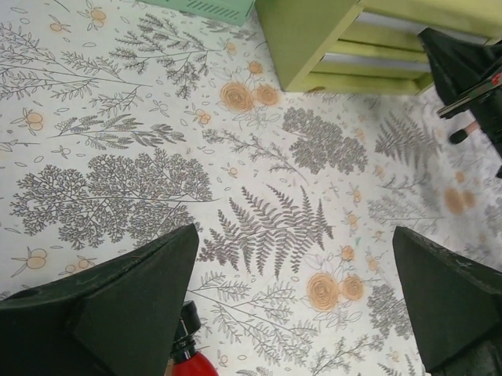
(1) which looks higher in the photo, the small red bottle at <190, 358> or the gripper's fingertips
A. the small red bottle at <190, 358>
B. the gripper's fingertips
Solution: B. the gripper's fingertips
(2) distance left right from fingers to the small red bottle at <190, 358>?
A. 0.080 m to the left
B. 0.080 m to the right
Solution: A. 0.080 m to the left
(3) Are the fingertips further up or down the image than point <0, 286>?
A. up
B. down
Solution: A. up
